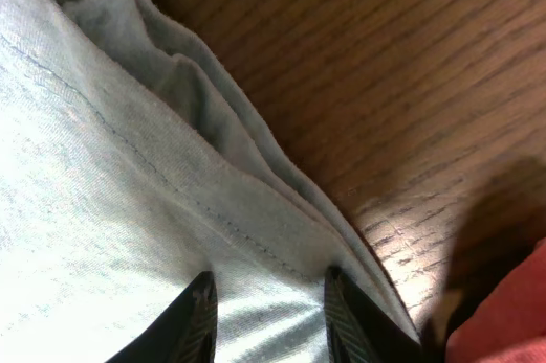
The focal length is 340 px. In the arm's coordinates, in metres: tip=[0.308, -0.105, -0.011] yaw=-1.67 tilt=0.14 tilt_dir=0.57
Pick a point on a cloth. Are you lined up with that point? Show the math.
Cloth: pixel (122, 185)
Spot straight below the gripper: (269, 294)
Error right in the picture ≈ -0.039 m
Error up in the picture ≈ 0.031 m
Picture right, in the arm's axes = (cos(yaw), sin(yaw)) = (cos(-1.67), sin(-1.67)) = (-0.099, -0.995)
Picture up, in the arm's axes = (-sin(yaw), cos(yaw)) = (0.995, -0.099)
Move = error right × picture right + error up × picture up = -0.039 × (-0.099, -0.995) + 0.031 × (0.995, -0.099) = (0.035, 0.036) m
Target = tip + move = (0.308, -0.105) + (0.035, 0.036) = (0.343, -0.069) m
Length of the move = √(0.035² + 0.036²) = 0.050 m
Lined up (within 0.02 m)? 0.050 ≥ 0.02, so no
